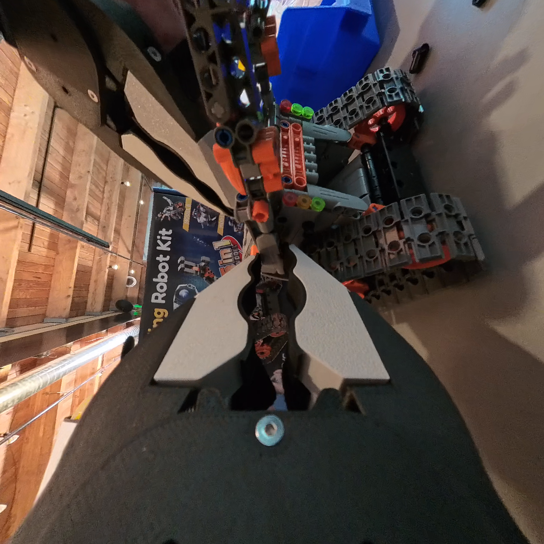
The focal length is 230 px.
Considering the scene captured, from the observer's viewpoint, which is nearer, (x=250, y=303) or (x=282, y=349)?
(x=250, y=303)

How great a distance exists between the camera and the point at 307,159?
0.142 m

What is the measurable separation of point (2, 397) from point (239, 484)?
3.374 m

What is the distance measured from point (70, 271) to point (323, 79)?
4.961 meters

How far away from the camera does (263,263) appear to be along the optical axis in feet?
0.453

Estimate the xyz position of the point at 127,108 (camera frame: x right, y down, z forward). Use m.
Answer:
(-0.091, -0.102, 0.143)

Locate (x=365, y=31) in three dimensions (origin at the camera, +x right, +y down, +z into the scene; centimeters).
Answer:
(8.9, -22.9, 21.7)

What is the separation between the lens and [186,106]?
116 millimetres

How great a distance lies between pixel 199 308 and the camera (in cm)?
8.6

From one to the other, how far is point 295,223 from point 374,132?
0.324 ft

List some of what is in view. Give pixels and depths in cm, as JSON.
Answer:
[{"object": "model", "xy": [265, 165], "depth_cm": 8.9}]

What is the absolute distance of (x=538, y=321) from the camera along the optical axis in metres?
0.100

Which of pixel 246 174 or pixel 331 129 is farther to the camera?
pixel 331 129

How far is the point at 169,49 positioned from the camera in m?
0.117

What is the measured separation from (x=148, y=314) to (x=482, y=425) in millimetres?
338

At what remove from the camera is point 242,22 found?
0.220ft

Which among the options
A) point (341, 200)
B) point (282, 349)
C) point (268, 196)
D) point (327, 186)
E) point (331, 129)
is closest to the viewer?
point (268, 196)

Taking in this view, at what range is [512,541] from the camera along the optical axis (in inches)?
1.53
